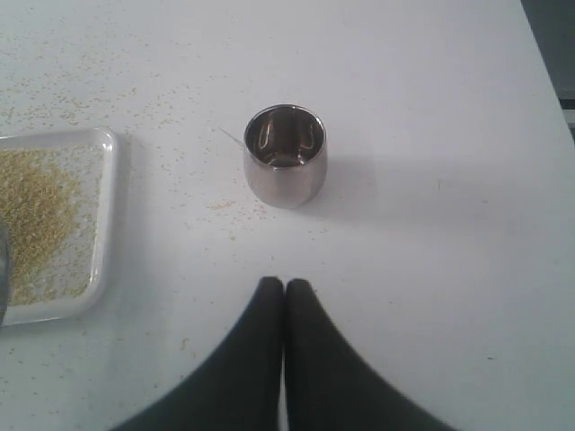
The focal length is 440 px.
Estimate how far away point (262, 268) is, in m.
0.39
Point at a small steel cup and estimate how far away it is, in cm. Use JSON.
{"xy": [284, 136], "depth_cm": 40.5}
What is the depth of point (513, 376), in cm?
33.5
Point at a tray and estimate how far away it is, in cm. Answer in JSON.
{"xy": [66, 286], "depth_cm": 38.3}
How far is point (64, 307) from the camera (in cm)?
37.3
